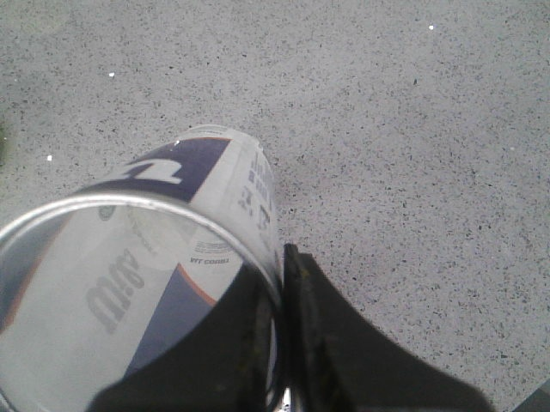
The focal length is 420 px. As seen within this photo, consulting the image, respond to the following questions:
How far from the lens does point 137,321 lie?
5.72 inches

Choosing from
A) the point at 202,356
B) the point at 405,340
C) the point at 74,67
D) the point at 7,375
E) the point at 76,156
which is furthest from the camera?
the point at 74,67

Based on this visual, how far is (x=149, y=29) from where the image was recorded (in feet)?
1.211

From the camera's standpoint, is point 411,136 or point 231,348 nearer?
point 231,348

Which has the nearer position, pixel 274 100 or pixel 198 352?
pixel 198 352

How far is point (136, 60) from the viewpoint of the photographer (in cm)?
35.8

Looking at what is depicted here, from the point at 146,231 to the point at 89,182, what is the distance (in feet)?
0.576

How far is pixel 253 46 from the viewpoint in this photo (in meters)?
0.373

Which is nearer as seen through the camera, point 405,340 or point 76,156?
point 405,340

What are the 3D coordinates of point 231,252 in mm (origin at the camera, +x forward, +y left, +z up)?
(181, 19, -28)

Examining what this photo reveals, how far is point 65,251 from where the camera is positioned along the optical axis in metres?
0.138

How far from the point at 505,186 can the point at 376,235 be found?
0.391 ft

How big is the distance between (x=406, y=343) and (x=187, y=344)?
0.270 metres

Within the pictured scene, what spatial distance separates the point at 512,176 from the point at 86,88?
35.7 centimetres

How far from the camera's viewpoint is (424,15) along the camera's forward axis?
399 mm

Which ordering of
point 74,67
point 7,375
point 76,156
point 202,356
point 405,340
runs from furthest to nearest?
1. point 74,67
2. point 76,156
3. point 405,340
4. point 7,375
5. point 202,356

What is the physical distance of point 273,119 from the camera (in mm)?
351

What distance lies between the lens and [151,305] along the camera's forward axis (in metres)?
0.152

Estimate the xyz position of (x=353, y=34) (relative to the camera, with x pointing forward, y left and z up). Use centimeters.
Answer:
(38.5, -7.1, 13.9)

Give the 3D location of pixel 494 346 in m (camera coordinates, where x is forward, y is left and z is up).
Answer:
(0.307, -0.158, -0.115)

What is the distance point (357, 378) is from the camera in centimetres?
5.9

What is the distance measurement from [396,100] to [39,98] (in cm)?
29.5
